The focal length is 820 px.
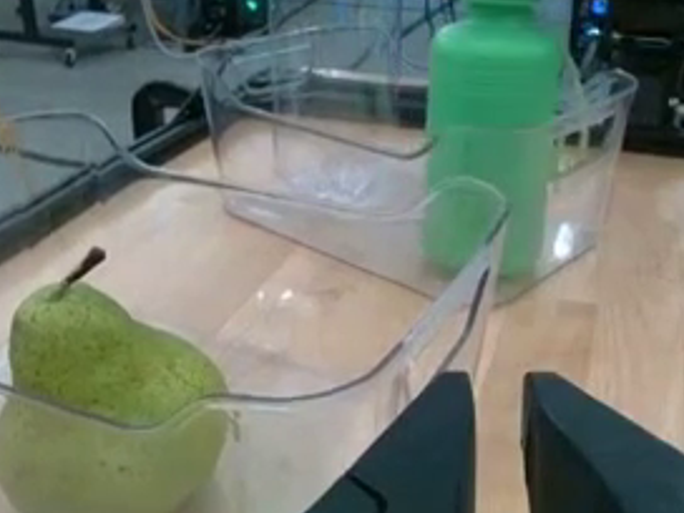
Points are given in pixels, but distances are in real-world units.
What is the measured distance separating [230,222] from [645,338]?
278mm

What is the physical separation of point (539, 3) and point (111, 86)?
3.554m

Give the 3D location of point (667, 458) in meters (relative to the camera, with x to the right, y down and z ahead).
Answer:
(0.031, 0.019, 0.075)

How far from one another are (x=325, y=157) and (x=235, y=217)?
0.276 ft

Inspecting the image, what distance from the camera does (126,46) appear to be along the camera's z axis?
4.342m

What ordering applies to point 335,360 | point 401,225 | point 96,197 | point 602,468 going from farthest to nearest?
point 96,197
point 401,225
point 335,360
point 602,468

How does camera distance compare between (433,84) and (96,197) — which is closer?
(433,84)

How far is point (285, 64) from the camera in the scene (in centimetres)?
51.1

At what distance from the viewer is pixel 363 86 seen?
513 millimetres

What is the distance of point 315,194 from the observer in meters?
0.532

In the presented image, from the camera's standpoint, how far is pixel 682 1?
17.20 inches

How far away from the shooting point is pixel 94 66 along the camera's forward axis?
4.041m

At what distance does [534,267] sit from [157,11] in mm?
4177

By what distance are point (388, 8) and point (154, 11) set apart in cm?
406.6

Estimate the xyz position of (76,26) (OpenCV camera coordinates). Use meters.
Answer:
(-1.316, -1.154, 4.213)

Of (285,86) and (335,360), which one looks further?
(285,86)

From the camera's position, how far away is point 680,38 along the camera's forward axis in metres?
0.658

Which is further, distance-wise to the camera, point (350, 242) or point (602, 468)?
point (350, 242)

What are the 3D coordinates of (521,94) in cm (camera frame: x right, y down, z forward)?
(9.6, -8.6, 42.7)

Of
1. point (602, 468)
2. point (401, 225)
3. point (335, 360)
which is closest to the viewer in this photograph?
point (602, 468)

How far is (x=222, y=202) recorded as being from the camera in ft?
1.911

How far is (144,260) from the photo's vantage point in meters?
0.507

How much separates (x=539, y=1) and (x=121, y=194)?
32.7 centimetres
